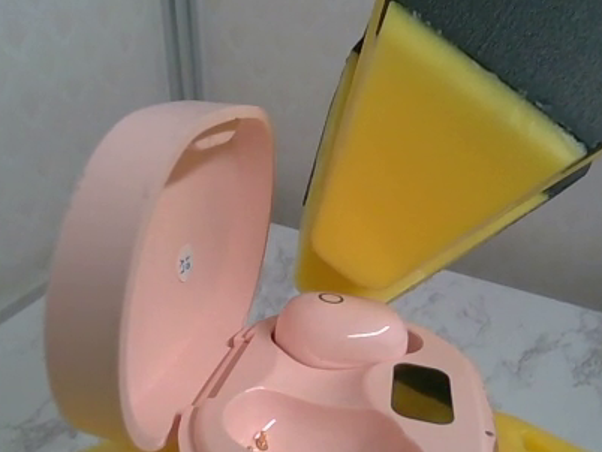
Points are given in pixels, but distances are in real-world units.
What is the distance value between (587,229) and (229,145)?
2.306 feet

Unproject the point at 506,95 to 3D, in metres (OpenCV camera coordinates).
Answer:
(0.028, -0.018, 0.079)

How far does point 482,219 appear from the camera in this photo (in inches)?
3.27

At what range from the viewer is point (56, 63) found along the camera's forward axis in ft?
2.173

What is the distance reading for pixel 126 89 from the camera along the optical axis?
77.1cm

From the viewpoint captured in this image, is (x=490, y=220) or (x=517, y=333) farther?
(x=517, y=333)

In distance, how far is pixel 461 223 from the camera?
0.084 meters

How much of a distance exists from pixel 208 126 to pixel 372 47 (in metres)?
0.030

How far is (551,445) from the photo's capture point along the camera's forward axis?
0.072 meters

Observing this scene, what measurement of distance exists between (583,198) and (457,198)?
675mm

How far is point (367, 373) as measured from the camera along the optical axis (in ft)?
0.263

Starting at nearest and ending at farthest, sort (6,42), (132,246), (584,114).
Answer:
(132,246) < (584,114) < (6,42)

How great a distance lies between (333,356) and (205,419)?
2.3 cm

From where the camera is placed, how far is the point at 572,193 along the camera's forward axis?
0.682 m

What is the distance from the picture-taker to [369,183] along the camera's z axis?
0.284 feet

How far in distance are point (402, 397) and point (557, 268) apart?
0.728 metres

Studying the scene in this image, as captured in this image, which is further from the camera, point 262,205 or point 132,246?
point 262,205

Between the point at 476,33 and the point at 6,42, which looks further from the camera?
the point at 6,42

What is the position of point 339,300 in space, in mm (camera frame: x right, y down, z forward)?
(6, 12, 91)

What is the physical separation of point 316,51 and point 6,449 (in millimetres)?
560

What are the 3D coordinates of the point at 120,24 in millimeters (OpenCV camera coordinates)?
(-217, -242, 735)

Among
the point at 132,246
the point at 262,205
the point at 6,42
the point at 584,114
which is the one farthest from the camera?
the point at 6,42

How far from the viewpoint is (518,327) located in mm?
629
